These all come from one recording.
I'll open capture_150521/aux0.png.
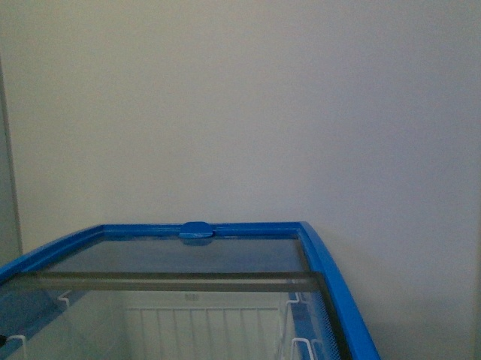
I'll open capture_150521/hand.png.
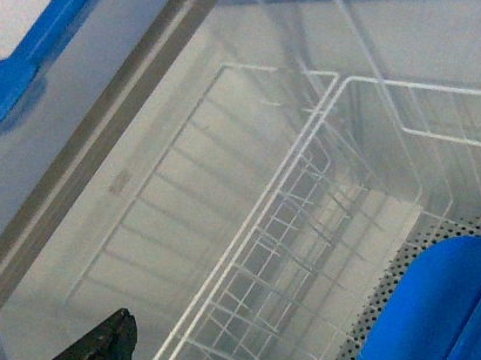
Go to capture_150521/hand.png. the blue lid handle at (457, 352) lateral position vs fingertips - 4 centimeters right
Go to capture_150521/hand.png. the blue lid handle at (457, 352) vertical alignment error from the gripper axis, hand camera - 3 centimeters down
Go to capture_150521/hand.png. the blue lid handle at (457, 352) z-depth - 14 centimeters
